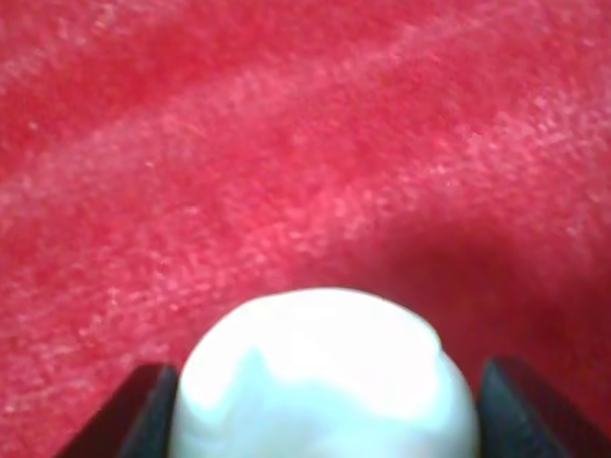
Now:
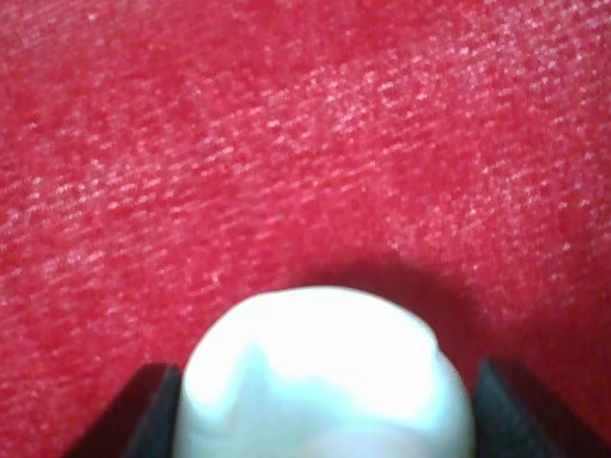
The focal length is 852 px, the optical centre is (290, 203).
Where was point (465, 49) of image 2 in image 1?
[443, 168]
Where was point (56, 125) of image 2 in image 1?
[125, 246]
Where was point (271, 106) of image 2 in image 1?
[293, 220]
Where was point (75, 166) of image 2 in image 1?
[141, 276]
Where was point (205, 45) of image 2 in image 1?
[238, 177]
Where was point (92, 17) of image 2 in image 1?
[149, 161]
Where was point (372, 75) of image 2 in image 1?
[371, 192]
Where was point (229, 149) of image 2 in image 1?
[261, 256]
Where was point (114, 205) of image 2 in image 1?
[173, 305]
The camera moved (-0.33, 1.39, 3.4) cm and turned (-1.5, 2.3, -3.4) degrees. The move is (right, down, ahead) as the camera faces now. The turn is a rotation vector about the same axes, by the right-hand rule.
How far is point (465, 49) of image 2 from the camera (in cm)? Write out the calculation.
In image 1: (443, 168)
Lens distortion: small
Without the rotation = (443, 168) rotated by (1.5, -2.3, 3.4) degrees = (411, 154)
Parallax in y = 154 - 49 = 105 px
Pixels from centre = 154 - 203 = -49 px
Depth = (focal length * move down - pixels from centre * move ahead) / parallax = (852 * 1.39 - (-49) * 3.4) / 105 = (1184.28 - (-166.6)) / 105 = 1350.88 / 105 = 12.9 cm
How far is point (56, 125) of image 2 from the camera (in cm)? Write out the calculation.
In image 1: (125, 246)
Lens distortion: small
Without the rotation = (125, 246) rotated by (1.5, -2.3, 3.4) degrees = (88, 213)
Parallax in y = 213 - 125 = 88 px
Pixels from centre = 213 - 203 = 10 px
Depth = (focal length * move down - pixels from centre * move ahead) / parallax = (852 * 1.39 - 10 * 3.4) / 88 = (1184.28 - 34) / 88 = 1150.28 / 88 = 13.1 cm
